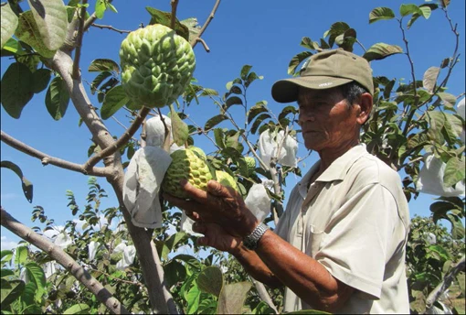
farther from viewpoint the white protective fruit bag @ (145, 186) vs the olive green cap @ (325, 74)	The olive green cap.
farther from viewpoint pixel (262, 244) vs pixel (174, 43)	Pixel (262, 244).
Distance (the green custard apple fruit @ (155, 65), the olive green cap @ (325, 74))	0.572 m.
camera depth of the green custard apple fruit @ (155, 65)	1.088 m.
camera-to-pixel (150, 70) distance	1.085 m.
